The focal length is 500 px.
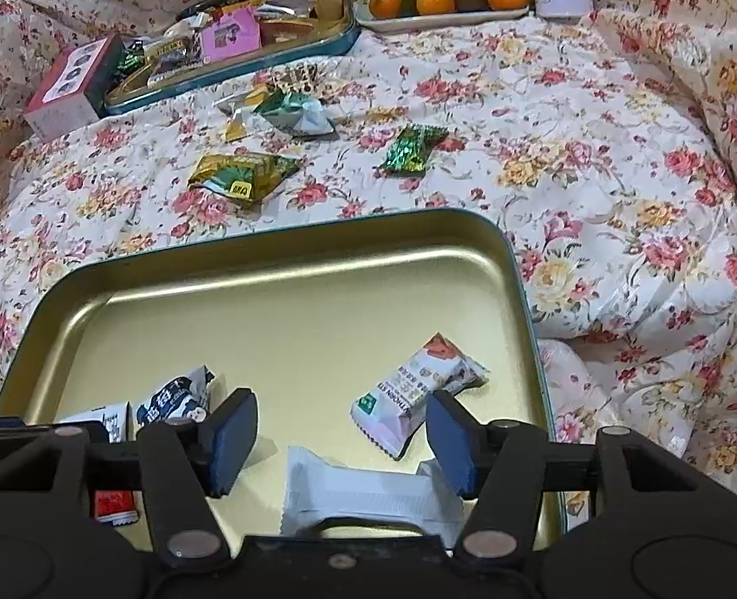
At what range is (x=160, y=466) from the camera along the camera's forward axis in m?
0.074

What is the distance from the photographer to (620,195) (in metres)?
0.295

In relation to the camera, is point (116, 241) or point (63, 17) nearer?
point (116, 241)

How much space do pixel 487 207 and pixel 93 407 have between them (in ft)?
0.923

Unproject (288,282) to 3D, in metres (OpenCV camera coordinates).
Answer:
(-0.049, -0.010, 0.307)

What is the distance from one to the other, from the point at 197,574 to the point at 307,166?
0.351 meters

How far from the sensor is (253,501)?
9.07 inches

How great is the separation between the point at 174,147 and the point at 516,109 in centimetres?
31.1

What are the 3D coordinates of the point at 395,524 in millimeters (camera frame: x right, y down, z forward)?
(13, 98, 206)

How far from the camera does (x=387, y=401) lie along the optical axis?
9.45 inches

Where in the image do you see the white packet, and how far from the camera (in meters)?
(367, 499), 0.207 meters

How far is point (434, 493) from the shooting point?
0.205 meters

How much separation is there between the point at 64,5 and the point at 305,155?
485mm

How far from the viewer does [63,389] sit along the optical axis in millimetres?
291

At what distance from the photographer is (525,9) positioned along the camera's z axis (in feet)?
1.480

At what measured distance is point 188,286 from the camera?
320mm

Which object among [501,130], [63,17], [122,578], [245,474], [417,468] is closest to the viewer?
[122,578]

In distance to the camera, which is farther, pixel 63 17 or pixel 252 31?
pixel 63 17
